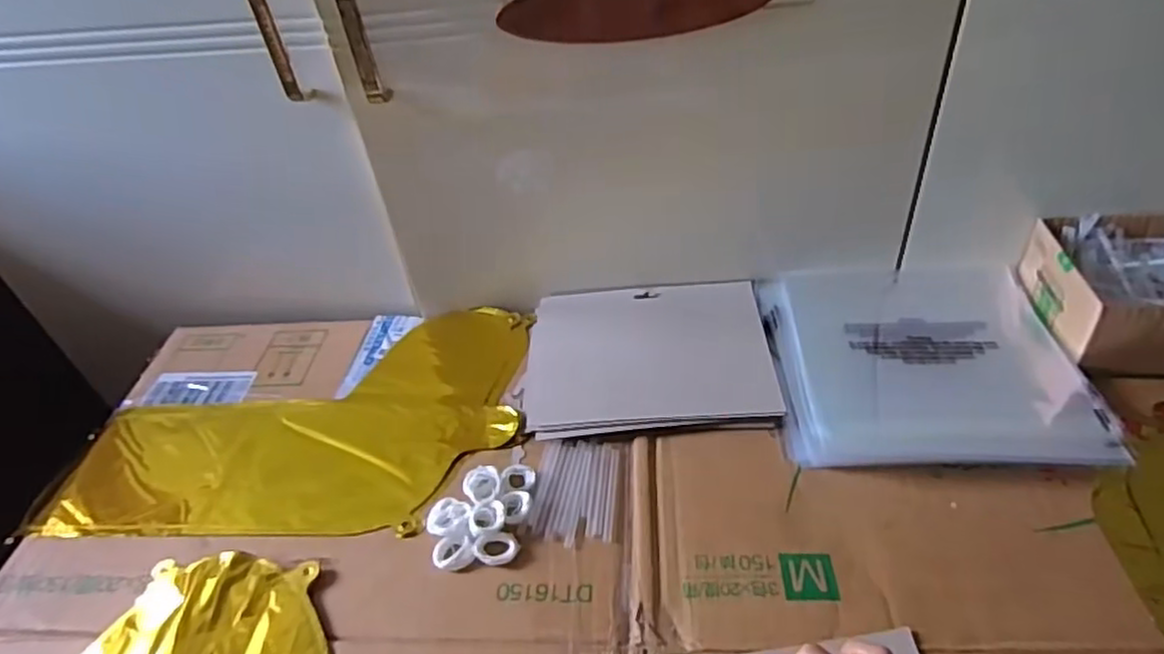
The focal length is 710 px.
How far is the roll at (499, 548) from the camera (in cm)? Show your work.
Edges: (472, 547), (519, 547)
True span ≈ 3.2 cm
Span in pixels = 519 - 472 = 47 px
Distance from the camera = focal length · true span / span in pixels = 710 · 3.2 / 47 = 48.3 cm
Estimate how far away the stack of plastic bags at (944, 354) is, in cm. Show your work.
Edges: (784, 420), (1117, 417)
True span ≈ 27.2 cm
Span in pixels = √((1117 - 784)² + (420 - 417)²) = 333 px
Distance from the camera = focal length · true span / span in pixels = 710 · 27.2 / 333 = 58.0 cm
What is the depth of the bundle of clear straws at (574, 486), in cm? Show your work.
Edges: (570, 440), (570, 545)
True span ≈ 7.7 cm
Span in pixels = 545 - 440 = 105 px
Distance from the camera = focal length · true span / span in pixels = 710 · 7.7 / 105 = 52.1 cm
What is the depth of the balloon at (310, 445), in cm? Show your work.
Edges: (29, 530), (507, 389)
True span ≈ 42.4 cm
Span in pixels = √((507 - 29)² + (530 - 389)²) = 498 px
Distance from the camera = focal length · true span / span in pixels = 710 · 42.4 / 498 = 60.4 cm
